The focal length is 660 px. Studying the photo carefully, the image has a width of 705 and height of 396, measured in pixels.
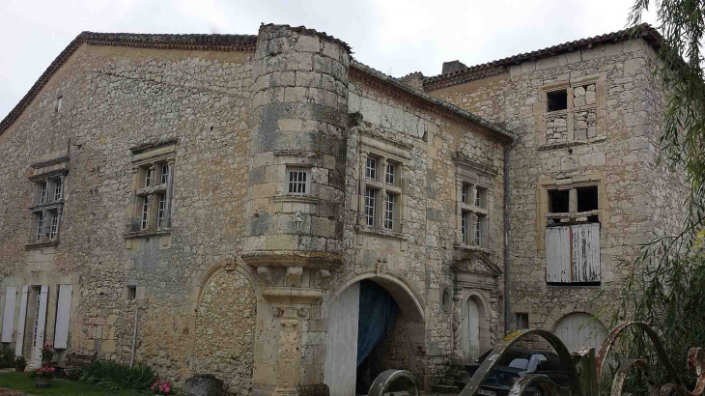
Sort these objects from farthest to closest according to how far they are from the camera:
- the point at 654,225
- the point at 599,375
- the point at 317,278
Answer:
1. the point at 654,225
2. the point at 317,278
3. the point at 599,375

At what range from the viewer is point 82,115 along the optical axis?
15.0 metres

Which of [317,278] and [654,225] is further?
[654,225]

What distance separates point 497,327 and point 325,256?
19.8 ft

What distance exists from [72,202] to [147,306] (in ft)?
13.2

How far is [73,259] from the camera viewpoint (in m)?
14.2

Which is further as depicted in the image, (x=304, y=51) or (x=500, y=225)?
(x=500, y=225)

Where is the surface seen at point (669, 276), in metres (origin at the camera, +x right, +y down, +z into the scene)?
(3.26, 0.81, 6.77)

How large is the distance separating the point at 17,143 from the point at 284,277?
11021 millimetres

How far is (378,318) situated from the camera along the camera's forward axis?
12.2 meters

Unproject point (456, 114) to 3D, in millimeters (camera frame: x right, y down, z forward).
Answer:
(2145, -1726, 13609)

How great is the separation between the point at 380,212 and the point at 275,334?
313 centimetres

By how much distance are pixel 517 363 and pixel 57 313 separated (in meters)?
9.64

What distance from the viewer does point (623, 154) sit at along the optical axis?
13.7m

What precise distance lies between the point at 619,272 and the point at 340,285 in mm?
6137

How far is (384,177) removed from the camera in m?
12.0

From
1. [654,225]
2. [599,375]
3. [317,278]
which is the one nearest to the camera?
[599,375]

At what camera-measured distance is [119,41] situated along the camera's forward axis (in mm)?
14086

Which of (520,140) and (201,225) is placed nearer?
(201,225)

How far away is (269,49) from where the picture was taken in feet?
34.1

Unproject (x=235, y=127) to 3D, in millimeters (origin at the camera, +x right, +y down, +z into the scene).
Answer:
(-1983, -1199, 11133)

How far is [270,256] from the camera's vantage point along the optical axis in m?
9.62

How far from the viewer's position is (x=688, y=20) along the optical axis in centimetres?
655
